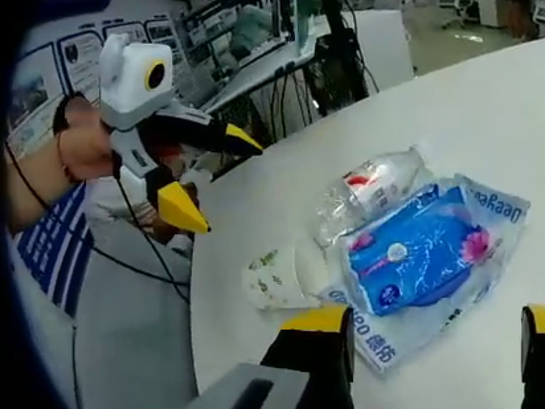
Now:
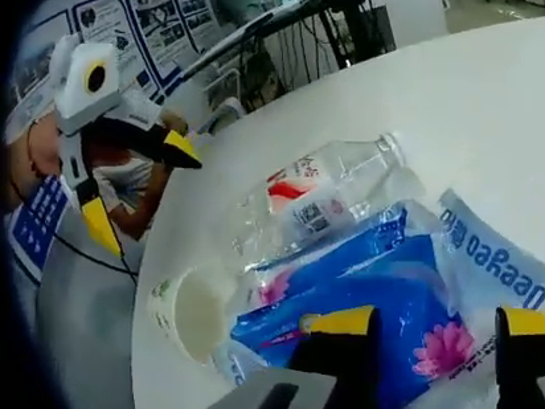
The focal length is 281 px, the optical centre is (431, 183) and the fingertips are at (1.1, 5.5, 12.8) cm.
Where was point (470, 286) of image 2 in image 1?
[479, 217]
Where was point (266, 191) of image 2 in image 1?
[346, 183]
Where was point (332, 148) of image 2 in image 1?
[383, 157]
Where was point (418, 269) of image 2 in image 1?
[453, 207]
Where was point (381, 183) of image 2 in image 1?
[413, 177]
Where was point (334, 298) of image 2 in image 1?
[407, 234]
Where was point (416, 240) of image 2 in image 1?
[450, 191]
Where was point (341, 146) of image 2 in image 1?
[387, 156]
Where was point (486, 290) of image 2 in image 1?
[488, 218]
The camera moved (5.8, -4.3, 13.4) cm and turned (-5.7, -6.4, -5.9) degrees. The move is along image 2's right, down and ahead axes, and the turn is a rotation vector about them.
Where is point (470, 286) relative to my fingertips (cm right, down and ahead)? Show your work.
In image 1: (479, 217)
Lens distortion: small
Corrected for the turn = (479, 217) rotated by (5.7, 6.4, 5.9) degrees = (509, 196)
Shift in y = 196 − 286 = -90 px
Pixels from centre = 196 − 183 = 13 px
Depth = (focal length × move down − pixels from centre × move ahead) ÷ shift = (281 × (-4.3) − 13 × 13.4) ÷ (-90) = (-1208.3 − 174.2) ÷ (-90) = -1382.5 ÷ (-90) = 15.4 cm
Right of the camera ≈ 2.3 cm
Down from the camera ≈ 6.0 cm
Offset = (right, down, depth) − fingertips = (2.3, 6.0, 15.4) − (1.1, 5.5, 12.8) = (1.2, 0.5, 2.6) cm
Between the fingers? no
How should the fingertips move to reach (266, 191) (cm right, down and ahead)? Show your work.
In image 1: (346, 183)
Lens distortion: too large to triangulate
Estimated depth ≈ 17.3 cm
Right of the camera ≈ -11.6 cm
Down from the camera ≈ 0.6 cm
Offset = (right, down, depth) − fingertips = (-11.6, 0.6, 17.3) − (1.1, 5.5, 12.8) = (-12.7, -4.9, 4.5) cm
Between the fingers? no
